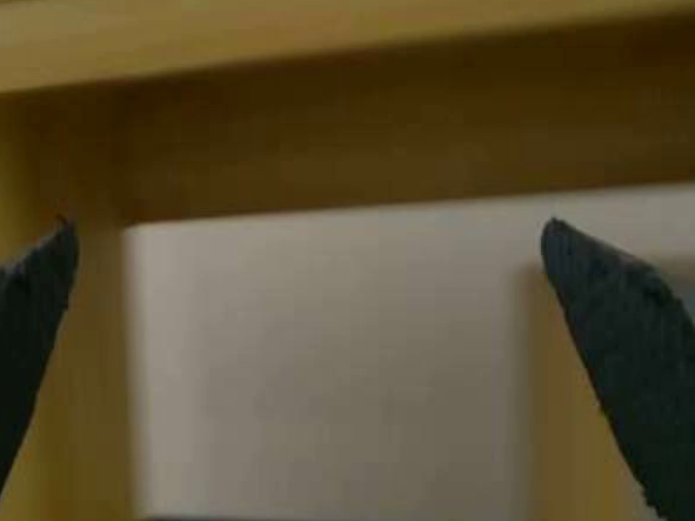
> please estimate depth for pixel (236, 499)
1.35 m.
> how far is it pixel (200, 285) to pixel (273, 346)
0.21 m
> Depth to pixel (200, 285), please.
Looks like 1.33 m.
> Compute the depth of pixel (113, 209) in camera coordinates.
About 0.97 m from the camera.
